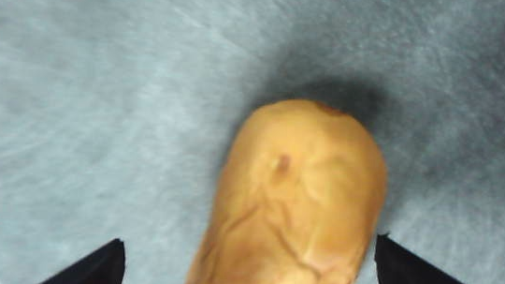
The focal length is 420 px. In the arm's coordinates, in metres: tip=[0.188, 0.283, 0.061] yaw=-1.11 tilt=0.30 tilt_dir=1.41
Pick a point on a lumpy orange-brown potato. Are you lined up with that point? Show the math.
Lumpy orange-brown potato: at (301, 193)
Where the gripper would land: (253, 252)
Error right in the image ≈ 0.015 m
Error up in the image ≈ 0.021 m
Image right, in the arm's axes = (cos(yaw), sin(yaw)) = (cos(-1.11), sin(-1.11)) = (0.445, -0.896)
Image up, in the arm's axes = (-sin(yaw), cos(yaw)) = (0.896, 0.445)
Move = error right × image right + error up × image up = 0.015 × (0.445, -0.896) + 0.021 × (0.896, 0.445) = (0.025, -0.004) m
Target = tip + move = (0.188, 0.283) + (0.025, -0.004) = (0.213, 0.279) m
Length of the move = √(0.025² + (-0.004)²) = 0.025 m
Lined up (within 0.02 m)? 0.025 ≥ 0.02, so no
